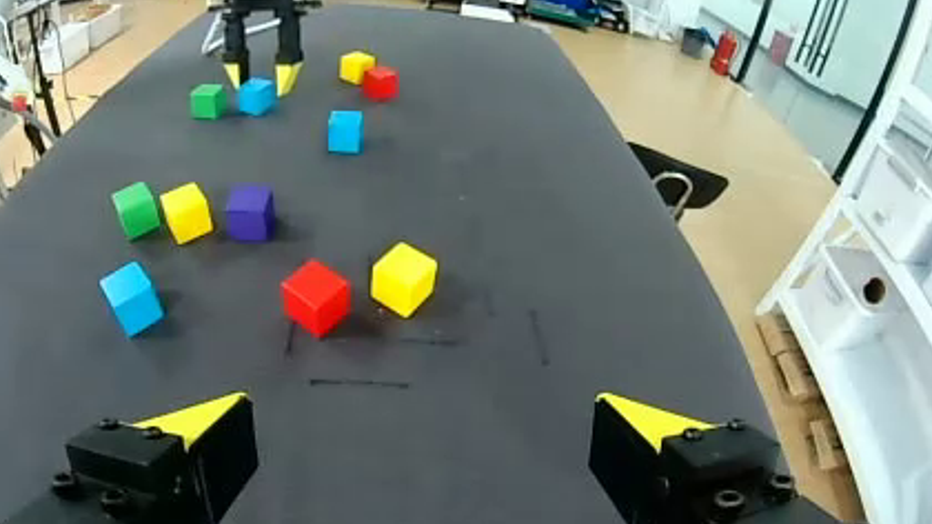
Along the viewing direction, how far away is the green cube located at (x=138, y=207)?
304 mm
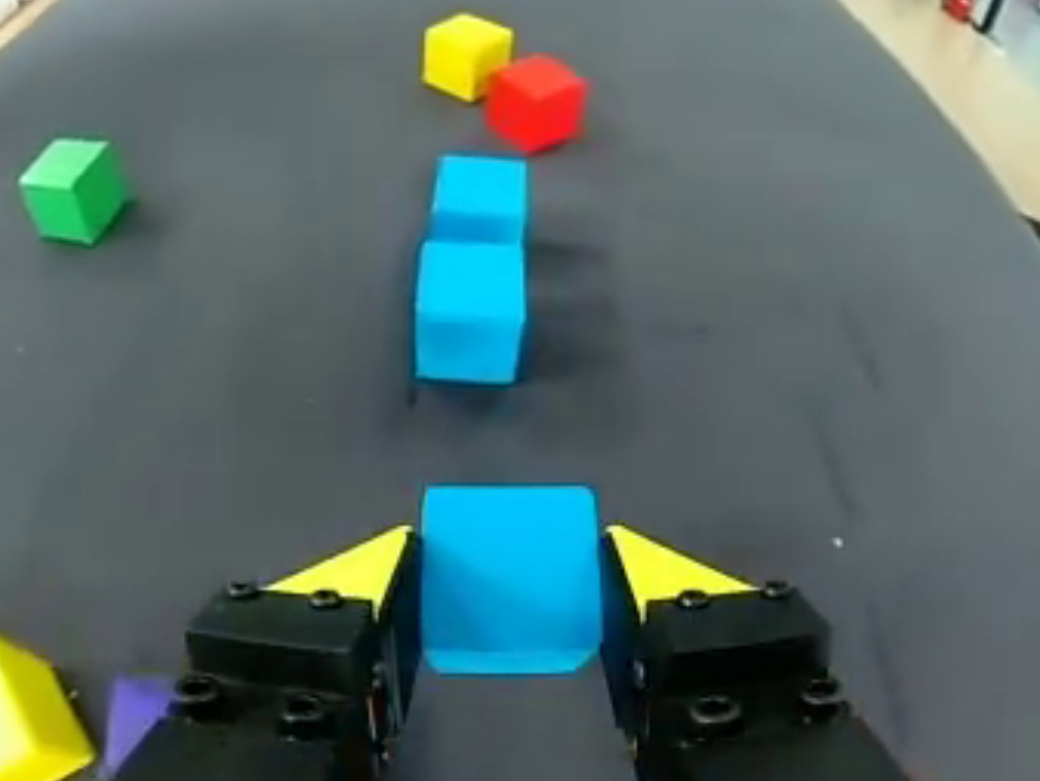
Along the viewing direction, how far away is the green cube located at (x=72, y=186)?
194 mm
